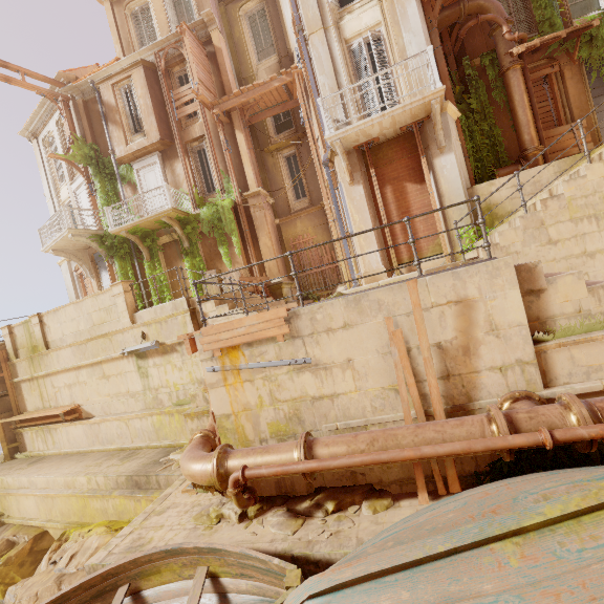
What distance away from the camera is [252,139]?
57.9ft

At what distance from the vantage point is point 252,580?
445 cm

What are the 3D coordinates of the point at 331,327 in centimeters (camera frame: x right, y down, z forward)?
(50, 44, 558)

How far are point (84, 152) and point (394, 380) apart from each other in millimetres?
20196

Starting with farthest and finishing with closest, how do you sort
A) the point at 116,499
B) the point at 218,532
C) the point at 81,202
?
1. the point at 81,202
2. the point at 116,499
3. the point at 218,532

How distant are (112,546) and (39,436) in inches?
441

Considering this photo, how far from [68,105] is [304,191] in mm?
13448

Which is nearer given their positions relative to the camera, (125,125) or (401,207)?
(401,207)

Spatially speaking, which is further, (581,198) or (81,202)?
(81,202)

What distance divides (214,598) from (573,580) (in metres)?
4.51

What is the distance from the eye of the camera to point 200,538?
5527 mm

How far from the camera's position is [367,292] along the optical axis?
541cm

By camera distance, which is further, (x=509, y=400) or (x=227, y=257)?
(x=227, y=257)

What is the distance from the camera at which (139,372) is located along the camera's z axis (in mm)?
11505

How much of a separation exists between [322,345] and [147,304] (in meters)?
14.5

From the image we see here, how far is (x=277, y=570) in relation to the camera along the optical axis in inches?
157

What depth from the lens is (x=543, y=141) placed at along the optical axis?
36.2 ft

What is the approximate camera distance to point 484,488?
3.69 metres

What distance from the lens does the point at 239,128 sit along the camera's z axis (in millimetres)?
15957

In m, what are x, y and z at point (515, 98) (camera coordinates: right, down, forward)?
(6.92, -6.59, 11.00)

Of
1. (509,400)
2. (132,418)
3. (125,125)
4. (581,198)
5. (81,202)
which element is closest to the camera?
(509,400)

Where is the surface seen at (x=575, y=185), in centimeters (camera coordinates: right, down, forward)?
(588, -250, 723)

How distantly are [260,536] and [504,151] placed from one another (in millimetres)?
13252
